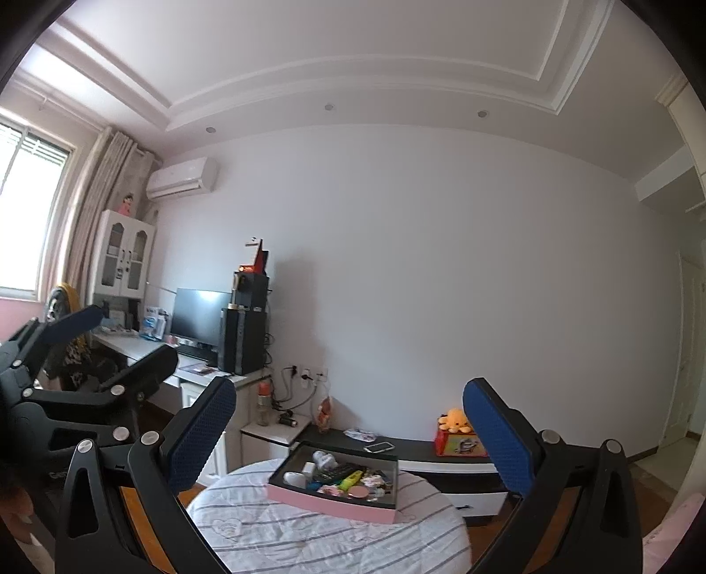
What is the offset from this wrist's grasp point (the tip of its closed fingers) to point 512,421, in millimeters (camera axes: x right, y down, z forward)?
(57, 5, -53)

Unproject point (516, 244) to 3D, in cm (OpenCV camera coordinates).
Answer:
(109.3, -37.6, 149.3)

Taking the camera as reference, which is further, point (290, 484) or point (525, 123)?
point (525, 123)

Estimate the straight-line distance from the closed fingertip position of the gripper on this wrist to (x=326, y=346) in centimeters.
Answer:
153.7

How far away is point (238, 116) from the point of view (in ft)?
5.431

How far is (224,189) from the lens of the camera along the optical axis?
1919 millimetres

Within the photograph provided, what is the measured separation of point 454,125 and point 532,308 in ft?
4.587

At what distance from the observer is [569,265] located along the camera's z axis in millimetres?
1406

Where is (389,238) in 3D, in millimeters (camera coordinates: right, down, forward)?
(257, -397, 1640)

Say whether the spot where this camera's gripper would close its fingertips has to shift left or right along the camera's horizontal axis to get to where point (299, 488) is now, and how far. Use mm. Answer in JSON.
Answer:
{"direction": "left", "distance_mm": 101}

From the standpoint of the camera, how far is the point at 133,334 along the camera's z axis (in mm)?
1772

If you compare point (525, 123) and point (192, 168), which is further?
point (192, 168)

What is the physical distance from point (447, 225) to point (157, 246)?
2405 millimetres

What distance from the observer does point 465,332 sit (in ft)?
4.948

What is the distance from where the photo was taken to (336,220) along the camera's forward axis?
1.710 m

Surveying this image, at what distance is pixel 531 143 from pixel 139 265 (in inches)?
136.15

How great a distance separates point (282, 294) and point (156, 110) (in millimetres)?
2043

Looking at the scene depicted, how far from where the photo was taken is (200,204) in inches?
77.02

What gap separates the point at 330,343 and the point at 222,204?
1.384 metres

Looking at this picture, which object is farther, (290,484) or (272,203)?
(272,203)

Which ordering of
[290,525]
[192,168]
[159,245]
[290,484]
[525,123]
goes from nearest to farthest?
[290,525], [290,484], [525,123], [192,168], [159,245]

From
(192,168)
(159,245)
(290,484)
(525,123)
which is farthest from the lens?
(159,245)

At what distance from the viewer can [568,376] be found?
1.341 metres

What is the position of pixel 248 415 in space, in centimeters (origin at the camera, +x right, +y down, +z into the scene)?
(-56.7, 64.4, 139.1)

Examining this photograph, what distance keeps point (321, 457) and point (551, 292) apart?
168.1 cm

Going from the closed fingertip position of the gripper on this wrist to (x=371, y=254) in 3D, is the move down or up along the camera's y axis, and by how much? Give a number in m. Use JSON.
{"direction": "up", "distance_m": 0.333}

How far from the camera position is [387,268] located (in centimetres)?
162.5
